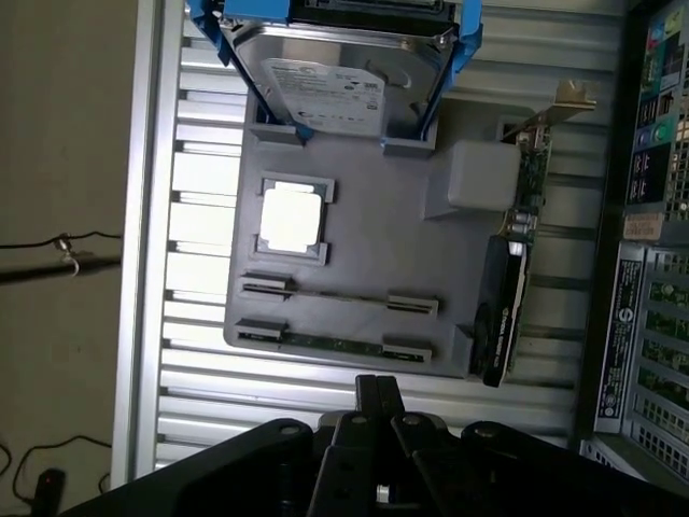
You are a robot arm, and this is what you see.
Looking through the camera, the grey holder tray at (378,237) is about 32 centimetres away.
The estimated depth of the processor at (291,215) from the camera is 31 centimetres.
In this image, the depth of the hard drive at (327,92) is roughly 23 centimetres.
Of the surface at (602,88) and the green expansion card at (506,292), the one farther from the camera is the surface at (602,88).
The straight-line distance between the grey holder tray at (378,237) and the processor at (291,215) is 7 centimetres.
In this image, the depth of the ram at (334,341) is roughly 33 centimetres.
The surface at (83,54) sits 122 centimetres from the camera.
